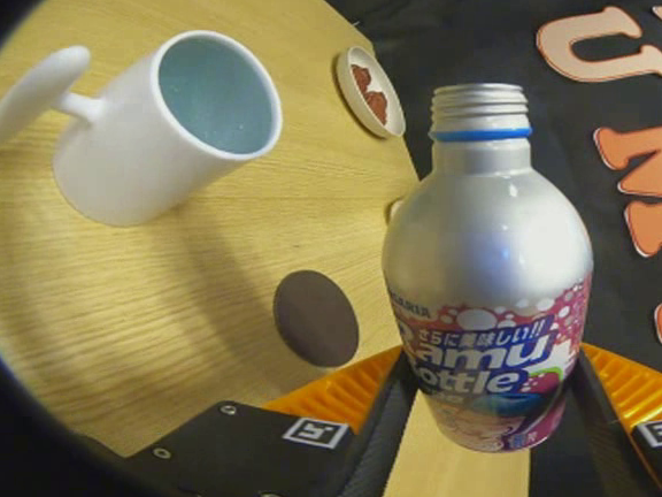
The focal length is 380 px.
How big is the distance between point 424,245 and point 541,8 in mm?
846

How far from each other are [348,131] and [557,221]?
0.424 meters

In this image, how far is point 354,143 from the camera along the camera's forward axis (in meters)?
0.480

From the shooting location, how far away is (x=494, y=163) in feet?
0.291

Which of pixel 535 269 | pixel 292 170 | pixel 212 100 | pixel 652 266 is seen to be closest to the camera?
pixel 535 269

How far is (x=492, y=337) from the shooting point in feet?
0.306

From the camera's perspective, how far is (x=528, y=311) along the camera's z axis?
8.7 cm

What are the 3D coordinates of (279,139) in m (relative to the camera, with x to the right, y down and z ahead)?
(-0.053, -0.111, 0.338)

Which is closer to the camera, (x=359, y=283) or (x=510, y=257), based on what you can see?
(x=510, y=257)

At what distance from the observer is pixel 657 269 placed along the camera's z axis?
19.92 inches

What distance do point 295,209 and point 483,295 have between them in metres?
0.259

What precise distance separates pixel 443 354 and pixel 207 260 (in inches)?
6.77

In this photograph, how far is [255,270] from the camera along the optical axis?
0.267m

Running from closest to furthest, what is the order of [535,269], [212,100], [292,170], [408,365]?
[535,269], [408,365], [212,100], [292,170]

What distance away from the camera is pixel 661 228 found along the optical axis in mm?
497

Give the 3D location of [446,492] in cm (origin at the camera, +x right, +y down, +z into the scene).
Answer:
(8.8, 31.5, 32.4)

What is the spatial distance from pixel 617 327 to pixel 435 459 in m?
0.500

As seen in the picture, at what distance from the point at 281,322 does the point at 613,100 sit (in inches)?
28.75

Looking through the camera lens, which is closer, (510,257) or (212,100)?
(510,257)

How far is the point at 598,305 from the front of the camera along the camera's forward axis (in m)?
0.577

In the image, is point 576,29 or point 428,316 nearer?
point 428,316

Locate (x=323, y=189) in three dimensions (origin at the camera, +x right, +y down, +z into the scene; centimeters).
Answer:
(-0.9, -6.8, 38.3)

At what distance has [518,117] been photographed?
3.36 inches
